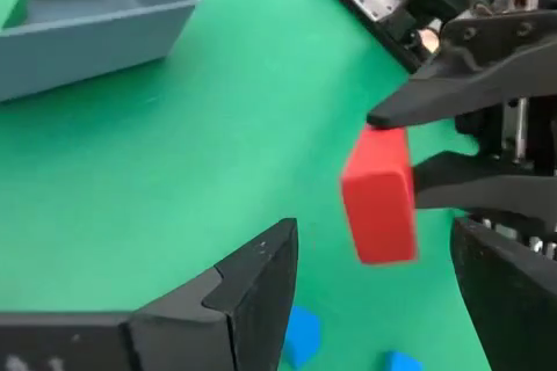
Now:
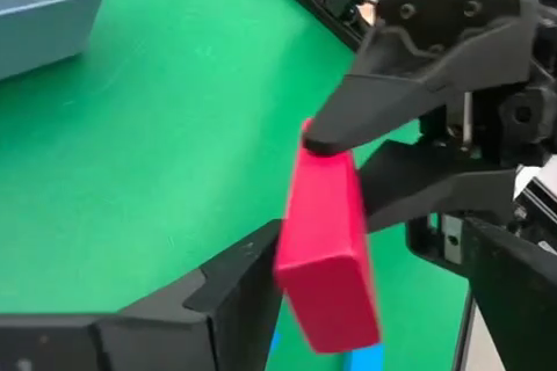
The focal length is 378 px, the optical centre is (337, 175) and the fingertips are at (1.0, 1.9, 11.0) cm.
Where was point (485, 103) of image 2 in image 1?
[541, 123]
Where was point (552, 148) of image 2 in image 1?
out of view
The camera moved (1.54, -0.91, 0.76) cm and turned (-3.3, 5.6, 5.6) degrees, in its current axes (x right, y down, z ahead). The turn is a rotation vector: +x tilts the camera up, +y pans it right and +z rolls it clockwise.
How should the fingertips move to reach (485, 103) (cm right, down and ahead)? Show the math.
Match in image 1: (541, 123)
Lens distortion: small
Corrected for the turn = (541, 123) rotated by (3.3, -5.6, -5.6) degrees = (491, 86)
Parallax in y = 86 − 103 = -17 px
Pixels from centre = 86 − 175 = -89 px
Depth = (focal length × move down − pixels from centre × move ahead) / parallax = (378 × (-0.91) − (-89) × 0.76) / (-17) = (-343.98 − (-67.64)) / (-17) = -276.34 / (-17) = 16.3 cm
Right of the camera = (x − centre x) × depth / focal length = (485 − 337) × 16.3 / 378 = 6.4 cm
Down from the camera = (y − centre y) × depth / focal length = (103 − 175) × 16.3 / 378 = -3.1 cm
Offset = (right, down, depth) − fingertips = (6.4, -3.1, 16.3) − (1.0, 1.9, 11.0) = (5.4, -5.0, 5.3) cm
Between the fingers? no
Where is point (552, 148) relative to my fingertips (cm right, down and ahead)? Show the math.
Match in image 1: out of view, so can't triangulate
Depth by eye ≈ 15.8 cm
Right of the camera = (x − centre x) × depth / focal length = (552 − 337) × 15.8 / 378 = 9.0 cm
Down from the camera = (y − centre y) × depth / focal length = (148 − 175) × 15.8 / 378 = -1.1 cm
Offset = (right, down, depth) − fingertips = (9.0, -1.1, 15.8) − (1.0, 1.9, 11.0) = (8.0, -3.0, 4.8) cm
Between the fingers? no
